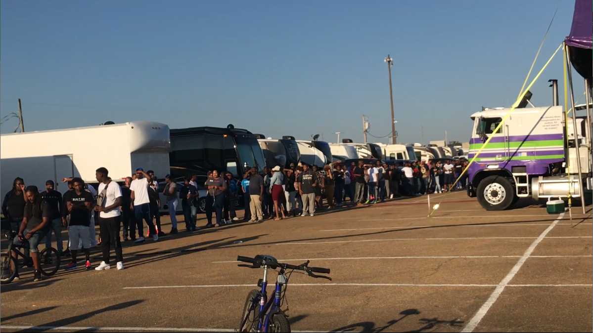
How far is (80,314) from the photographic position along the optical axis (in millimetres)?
8234

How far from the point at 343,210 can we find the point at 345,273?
12.9m

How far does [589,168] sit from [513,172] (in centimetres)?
215

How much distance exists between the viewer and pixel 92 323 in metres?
7.69

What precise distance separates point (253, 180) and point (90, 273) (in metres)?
8.36

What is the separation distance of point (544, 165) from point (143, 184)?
1093cm

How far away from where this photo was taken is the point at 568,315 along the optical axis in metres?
6.77

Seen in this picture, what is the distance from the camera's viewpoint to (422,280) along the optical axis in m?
9.12

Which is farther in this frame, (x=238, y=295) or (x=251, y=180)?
(x=251, y=180)

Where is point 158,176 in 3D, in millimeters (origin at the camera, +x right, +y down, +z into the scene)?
(-5040, 369, 23562)

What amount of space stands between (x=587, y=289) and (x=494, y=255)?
2.91 metres

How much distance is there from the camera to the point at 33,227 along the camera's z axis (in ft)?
38.4

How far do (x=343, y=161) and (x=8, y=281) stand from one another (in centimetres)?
2022

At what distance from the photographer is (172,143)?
27.1 meters

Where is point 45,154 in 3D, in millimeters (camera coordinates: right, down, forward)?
(-8999, -417, 23234)

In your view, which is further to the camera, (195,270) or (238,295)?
(195,270)

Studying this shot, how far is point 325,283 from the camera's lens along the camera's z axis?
9359 millimetres

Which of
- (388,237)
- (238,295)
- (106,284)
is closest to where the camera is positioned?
(238,295)

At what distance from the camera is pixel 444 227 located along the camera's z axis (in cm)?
1527

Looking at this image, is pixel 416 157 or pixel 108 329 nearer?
pixel 108 329

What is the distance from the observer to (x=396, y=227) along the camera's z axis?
1603 cm

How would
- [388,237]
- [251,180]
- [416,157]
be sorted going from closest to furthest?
[388,237]
[251,180]
[416,157]

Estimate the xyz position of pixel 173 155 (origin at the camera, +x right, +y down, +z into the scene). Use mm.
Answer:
(-5118, -442, 26906)
